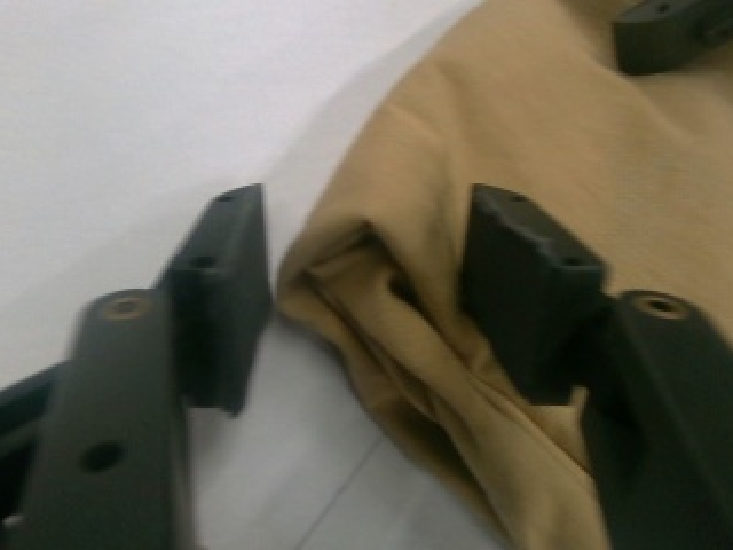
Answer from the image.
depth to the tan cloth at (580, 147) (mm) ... 147
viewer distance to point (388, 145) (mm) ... 103
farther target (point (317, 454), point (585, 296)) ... point (317, 454)
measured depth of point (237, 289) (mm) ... 74
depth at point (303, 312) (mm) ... 92
